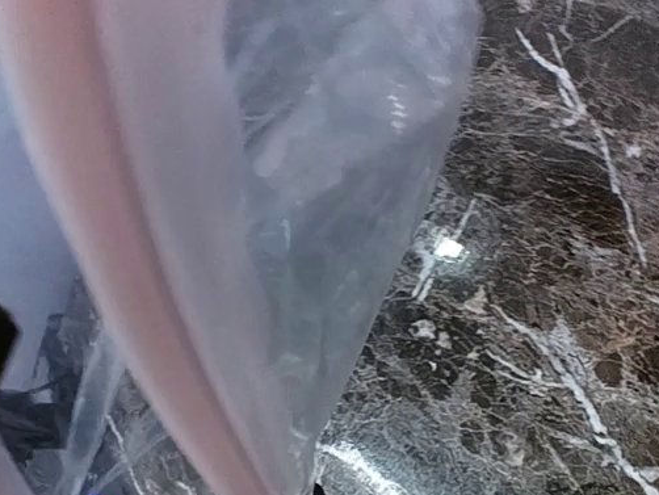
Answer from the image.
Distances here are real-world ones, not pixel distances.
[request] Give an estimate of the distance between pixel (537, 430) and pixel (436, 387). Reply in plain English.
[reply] Pixel (537, 430) and pixel (436, 387) sit about 2.6 inches from each other.
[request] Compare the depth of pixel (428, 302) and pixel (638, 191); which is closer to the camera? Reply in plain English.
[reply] In the depth comparison of pixel (428, 302) and pixel (638, 191), the closer one is pixel (638, 191).
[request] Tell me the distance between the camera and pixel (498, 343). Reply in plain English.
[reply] Relative to the camera, pixel (498, 343) sits at a depth of 9.2 inches.
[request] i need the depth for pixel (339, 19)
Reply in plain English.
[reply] Pixel (339, 19) appears at a camera distance of 9.1 inches.
